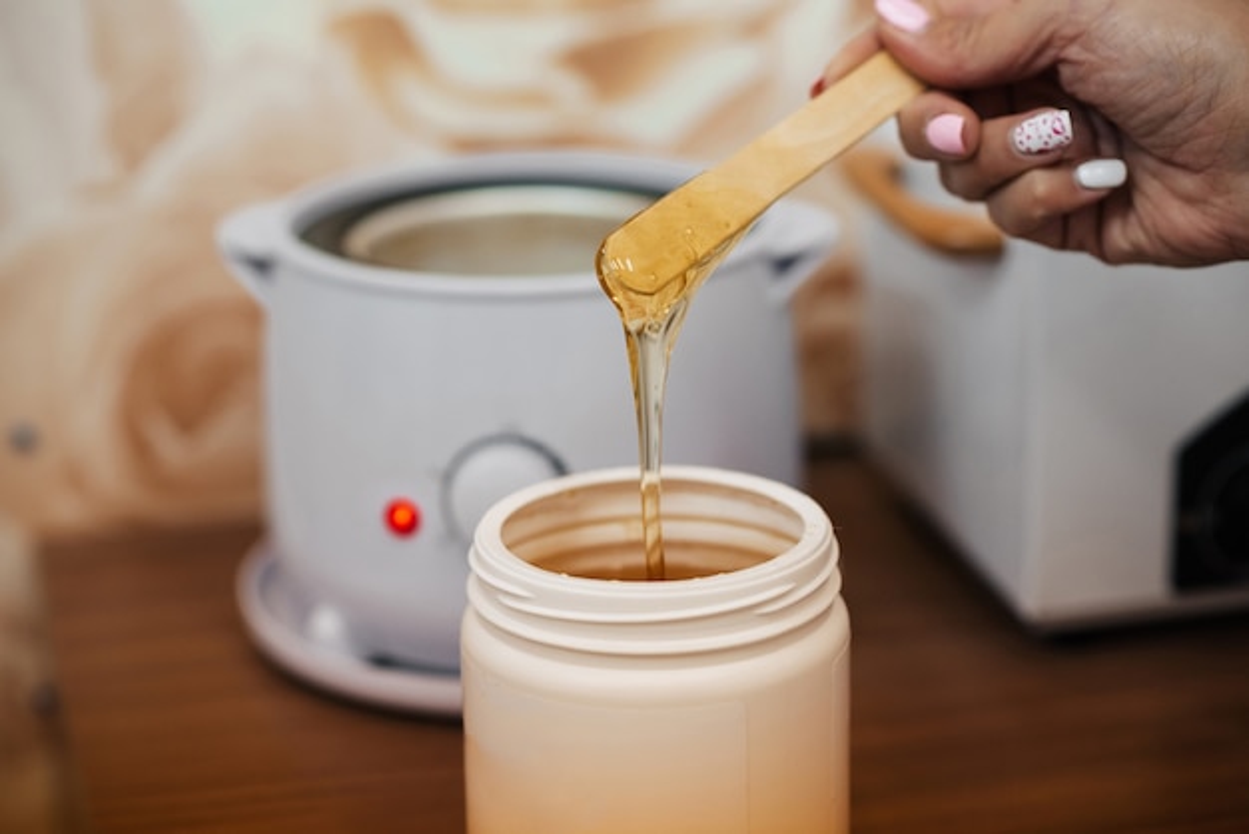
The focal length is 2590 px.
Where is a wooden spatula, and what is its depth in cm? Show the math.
Position in the image: (749, 184)
Endpoints: (609, 288), (904, 72)
Apparent span = sqrt((904 - 609)^2 + (288 - 72)^2) = 366 px
Real span ≈ 8.9 cm
Distance from the camera = focal length * real span / apparent span = 2590 * 8.9 / 366 = 63.0 cm
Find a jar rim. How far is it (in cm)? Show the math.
Position in the image: (673, 599)
Endpoints: (473, 571), (836, 559)
Apparent span = sqrt((836 - 473)^2 + (571 - 559)^2) = 363 px
Real span ≈ 8.1 cm
Distance from the camera = focal length * real span / apparent span = 2590 * 8.1 / 363 = 57.8 cm
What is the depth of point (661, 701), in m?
0.57
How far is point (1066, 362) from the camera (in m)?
0.76
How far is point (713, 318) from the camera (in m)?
0.73
